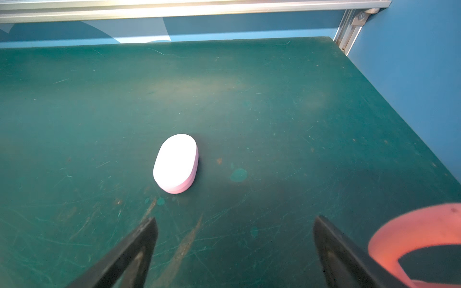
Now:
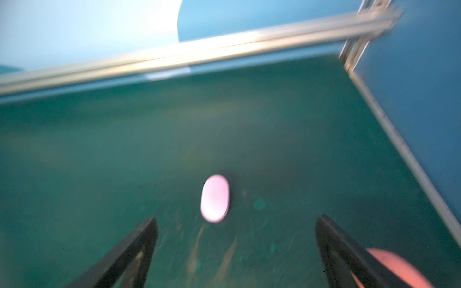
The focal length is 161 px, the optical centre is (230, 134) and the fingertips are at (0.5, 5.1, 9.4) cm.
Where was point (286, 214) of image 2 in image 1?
[273, 188]
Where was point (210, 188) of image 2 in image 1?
[171, 147]
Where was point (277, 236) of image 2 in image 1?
[260, 217]
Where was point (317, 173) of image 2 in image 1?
[313, 143]
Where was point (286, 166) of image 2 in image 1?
[274, 134]
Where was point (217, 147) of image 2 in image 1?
[189, 109]
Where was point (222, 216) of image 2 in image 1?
[184, 187]
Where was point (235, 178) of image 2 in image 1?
[208, 144]
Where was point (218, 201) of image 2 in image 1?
[179, 167]
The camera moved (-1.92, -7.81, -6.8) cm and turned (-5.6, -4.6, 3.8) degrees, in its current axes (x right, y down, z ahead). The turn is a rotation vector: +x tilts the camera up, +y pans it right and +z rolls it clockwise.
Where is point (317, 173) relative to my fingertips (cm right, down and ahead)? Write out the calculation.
Match in image 1: (313, 143)
Lens distortion: small
With the camera's turn undone = (313, 143) rotated by (5.6, 4.6, -3.8) degrees = (330, 121)
Parallax in y = 121 - 173 = -52 px
Pixels from centre = 121 - 134 = -13 px
Depth = (focal length × move down - pixels from centre × move ahead) / parallax = (161 × (-7.81) - (-13) × (-6.8)) / (-52) = (-1257.41 - 88.4) / (-52) = -1345.81 / (-52) = 25.9 cm
Right of the camera ≈ 13.9 cm
Down from the camera ≈ 5.9 cm
From the fingertips = (right, down, depth) - fingertips = (13.9, 5.9, 25.9) - (0.5, 5.1, 9.4) = (13.4, 0.8, 16.5) cm
If I closed now, would that point be between the fingertips? no
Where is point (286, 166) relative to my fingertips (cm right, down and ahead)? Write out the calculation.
Match in image 1: (274, 134)
Lens distortion: small
With the camera's turn undone = (274, 134) rotated by (5.6, 4.6, -3.8) degrees = (288, 115)
Parallax in y = 115 - 166 = -51 px
Pixels from centre = 115 - 134 = -19 px
Depth = (focal length × move down - pixels from centre × move ahead) / parallax = (161 × (-7.81) - (-19) × (-6.8)) / (-51) = (-1257.41 - 129.2) / (-51) = -1386.61 / (-51) = 27.2 cm
Right of the camera ≈ 9.4 cm
Down from the camera ≈ 5.1 cm
From the fingertips = (right, down, depth) - fingertips = (9.4, 5.1, 27.2) - (0.5, 5.1, 9.4) = (8.9, 0.0, 17.8) cm
If I closed now, would that point be between the fingertips? no
